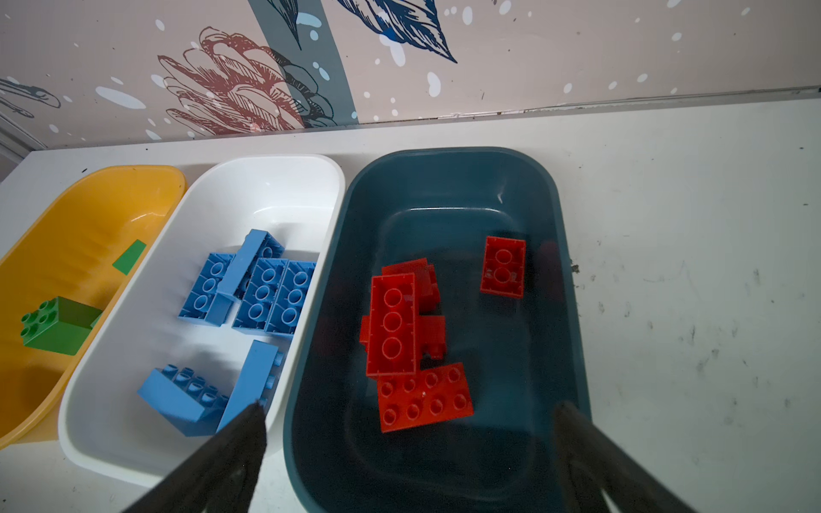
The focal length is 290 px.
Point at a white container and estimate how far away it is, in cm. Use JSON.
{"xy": [280, 195], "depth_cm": 31.4}
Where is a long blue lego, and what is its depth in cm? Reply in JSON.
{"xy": [178, 392], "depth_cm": 21.6}
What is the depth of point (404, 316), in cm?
19.8
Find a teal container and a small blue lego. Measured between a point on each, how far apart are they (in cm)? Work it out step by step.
Teal container: pixel (426, 204), depth: about 28.8 cm
Small blue lego: pixel (261, 246), depth: about 27.8 cm
Gap in the image plane: about 16.5 cm
Depth gap = 28.8 - 27.8 = 1.0 cm
Distance = sqrt(gap in the image plane^2 + depth gap^2) = sqrt(16.5^2 + 1.0^2) = 16.5 cm
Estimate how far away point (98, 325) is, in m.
0.219
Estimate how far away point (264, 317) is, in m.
0.249
